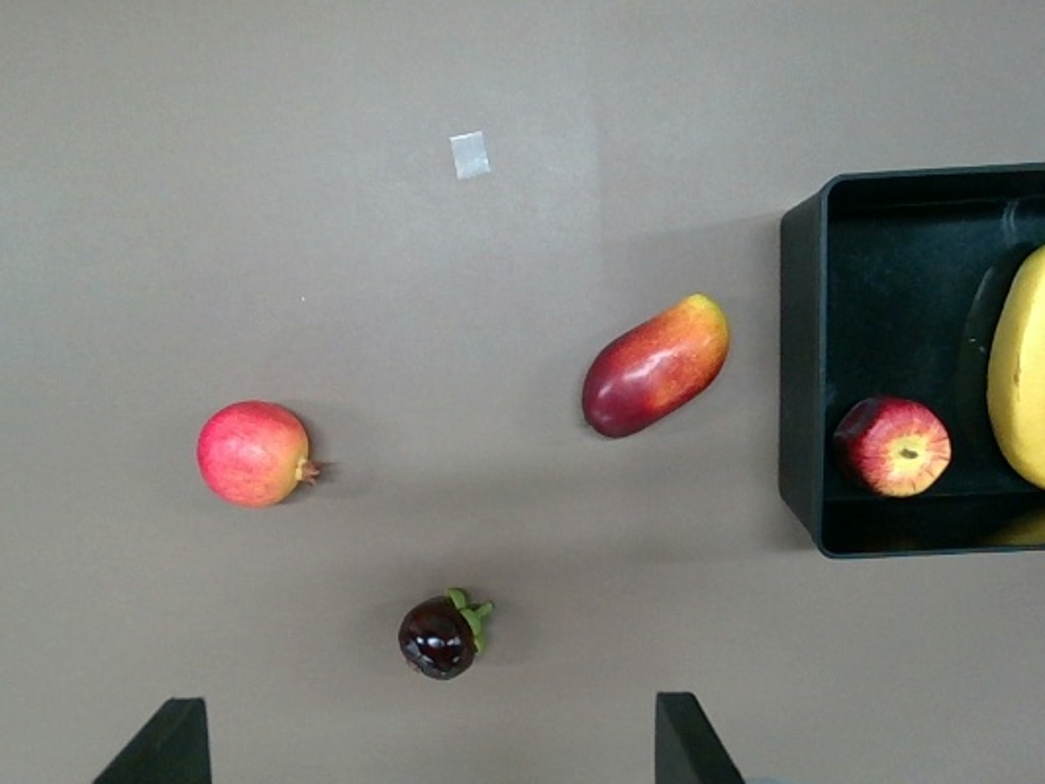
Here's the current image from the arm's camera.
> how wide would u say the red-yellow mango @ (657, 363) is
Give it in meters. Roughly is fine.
0.06 m
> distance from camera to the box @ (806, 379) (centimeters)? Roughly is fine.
50 cm
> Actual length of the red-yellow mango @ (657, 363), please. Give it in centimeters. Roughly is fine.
12 cm
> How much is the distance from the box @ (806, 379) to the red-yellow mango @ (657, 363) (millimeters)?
98 mm
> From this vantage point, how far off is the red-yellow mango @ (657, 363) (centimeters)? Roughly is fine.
51 cm
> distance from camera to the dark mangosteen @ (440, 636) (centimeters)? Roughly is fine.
56 cm
